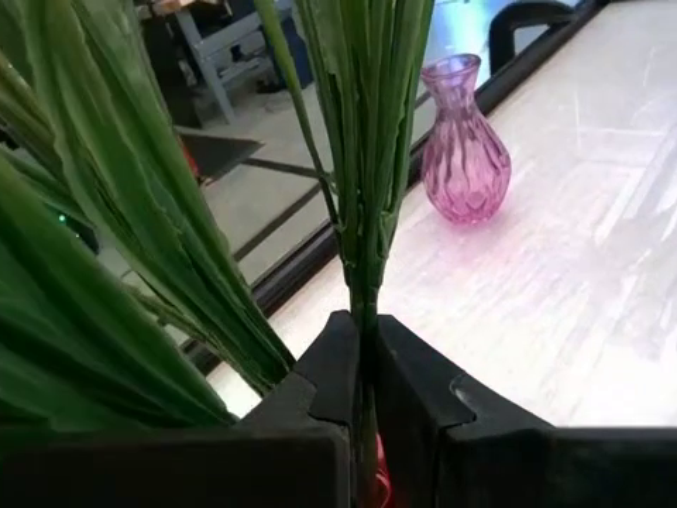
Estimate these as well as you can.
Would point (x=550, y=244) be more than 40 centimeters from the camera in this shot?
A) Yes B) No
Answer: B) No
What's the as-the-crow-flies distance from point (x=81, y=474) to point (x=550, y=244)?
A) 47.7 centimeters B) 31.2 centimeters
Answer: B) 31.2 centimeters
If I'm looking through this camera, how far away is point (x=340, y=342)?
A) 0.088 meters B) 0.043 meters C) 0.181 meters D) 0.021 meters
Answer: A) 0.088 meters
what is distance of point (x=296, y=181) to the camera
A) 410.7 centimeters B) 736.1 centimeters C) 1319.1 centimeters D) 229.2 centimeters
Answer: D) 229.2 centimeters
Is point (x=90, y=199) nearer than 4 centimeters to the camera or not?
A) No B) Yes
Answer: A) No
